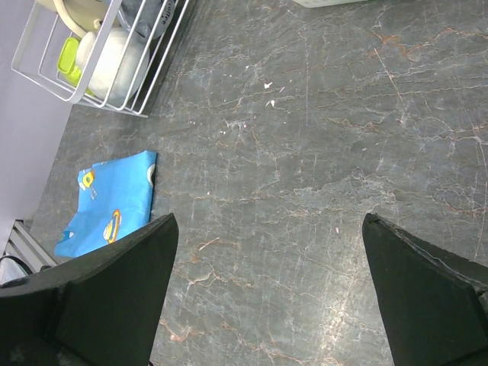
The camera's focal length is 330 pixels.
Q: if the hand moves 20 in straight ahead, does it still fall short of the blue cloth @ (116,183)
A. No
B. Yes
A: A.
Q: does the gripper need to shift right to line up with the blue cloth @ (116,183)
A. Yes
B. No
A: B.
